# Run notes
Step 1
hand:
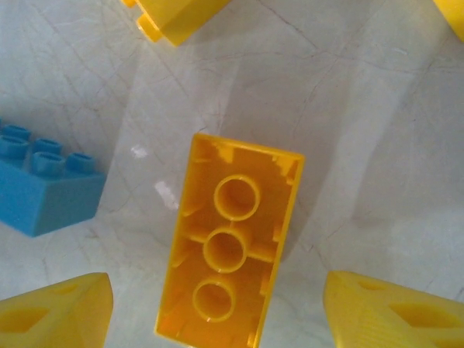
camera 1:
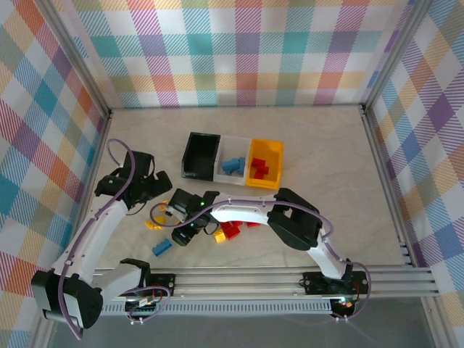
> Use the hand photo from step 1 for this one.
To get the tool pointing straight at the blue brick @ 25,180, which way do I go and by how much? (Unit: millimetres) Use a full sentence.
The end effector points straight at the blue brick @ 25,180 after shifting 59 mm to the left and 29 mm up.
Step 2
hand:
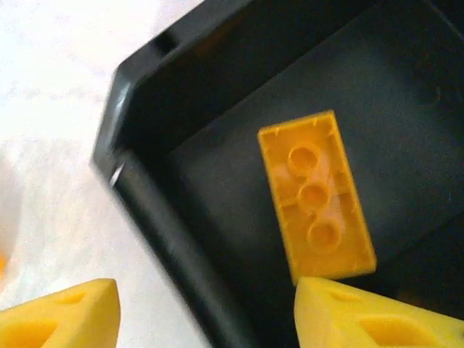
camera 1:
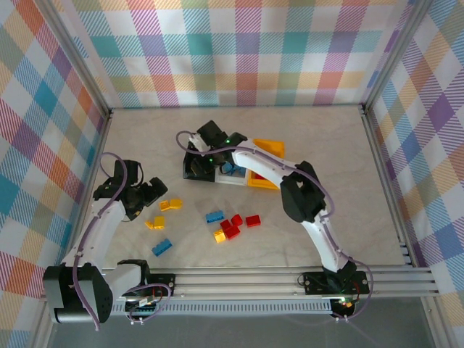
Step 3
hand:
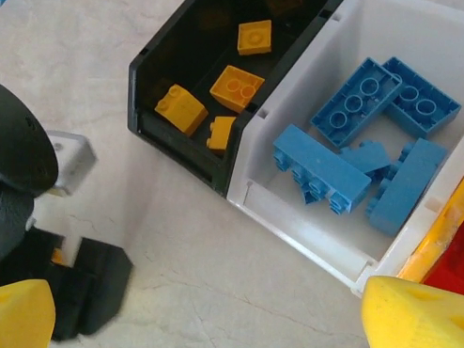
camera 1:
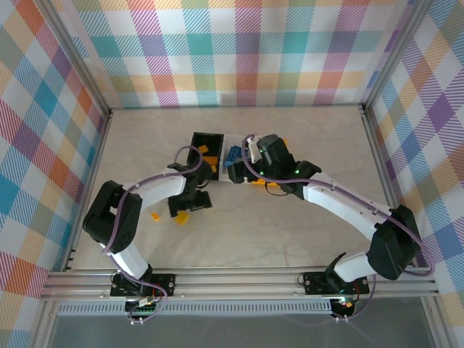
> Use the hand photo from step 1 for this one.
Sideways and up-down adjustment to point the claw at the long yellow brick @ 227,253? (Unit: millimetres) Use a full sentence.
The lateral and vertical move bringing the gripper in line with the long yellow brick @ 227,253 is 3 mm to the right and 7 mm up.
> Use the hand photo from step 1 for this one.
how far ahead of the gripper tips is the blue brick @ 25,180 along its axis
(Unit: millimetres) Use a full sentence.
Counting only the direction the gripper points, the blue brick @ 25,180 is ahead of the jaw tips by 14 mm.
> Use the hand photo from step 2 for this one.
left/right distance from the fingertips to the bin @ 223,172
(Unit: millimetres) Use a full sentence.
Measured left/right from the fingertips, the bin @ 223,172 sits 10 mm to the right.
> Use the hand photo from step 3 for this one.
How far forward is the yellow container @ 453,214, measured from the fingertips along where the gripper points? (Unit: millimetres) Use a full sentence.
Along the tool axis, the yellow container @ 453,214 sits beyond the tool tip by 88 mm.
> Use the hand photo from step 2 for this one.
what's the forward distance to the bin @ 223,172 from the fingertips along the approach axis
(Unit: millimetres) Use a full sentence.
Along the gripper's pointing direction, the bin @ 223,172 lies ahead of the fingertips by 92 mm.
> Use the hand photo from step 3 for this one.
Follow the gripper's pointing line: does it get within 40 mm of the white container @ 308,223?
no
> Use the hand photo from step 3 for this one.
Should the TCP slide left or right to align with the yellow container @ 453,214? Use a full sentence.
Compared with the jaws, the yellow container @ 453,214 is off to the right.
